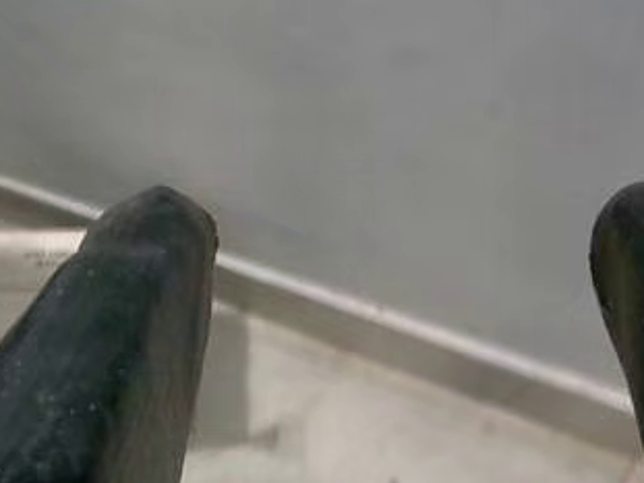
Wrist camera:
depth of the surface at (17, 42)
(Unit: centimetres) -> It's roughly 100.3cm from the lens.
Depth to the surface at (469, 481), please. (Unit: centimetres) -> 94.0cm, roughly.
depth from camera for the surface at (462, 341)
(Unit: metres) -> Estimated at 0.971m.
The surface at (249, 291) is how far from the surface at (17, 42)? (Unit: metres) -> Best guess: 0.421m.
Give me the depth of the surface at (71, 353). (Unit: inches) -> Maybe 2.6in.
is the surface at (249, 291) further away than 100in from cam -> no
